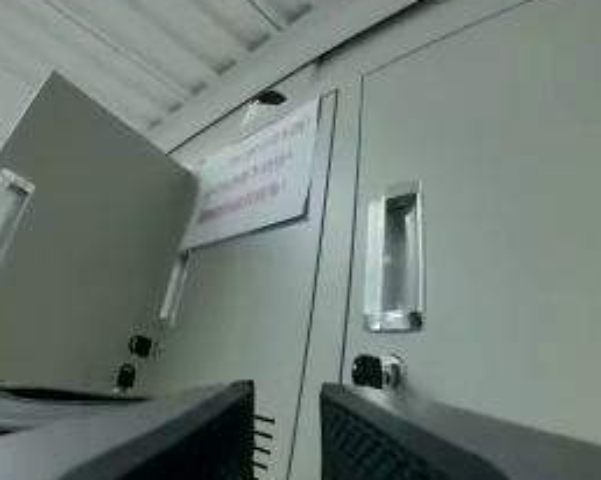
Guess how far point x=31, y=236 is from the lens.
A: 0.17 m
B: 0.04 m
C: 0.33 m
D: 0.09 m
C: 0.33 m
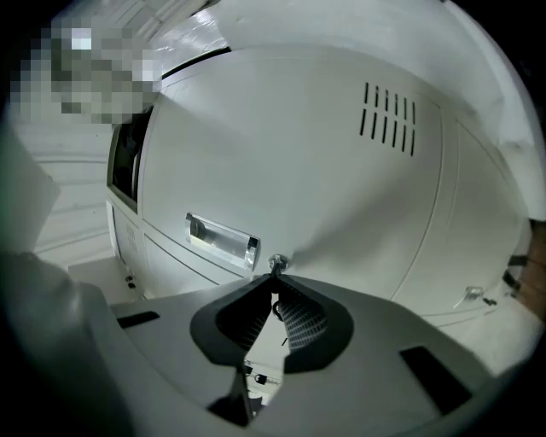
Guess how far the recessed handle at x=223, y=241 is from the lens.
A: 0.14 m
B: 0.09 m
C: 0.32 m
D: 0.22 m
A: 0.14 m
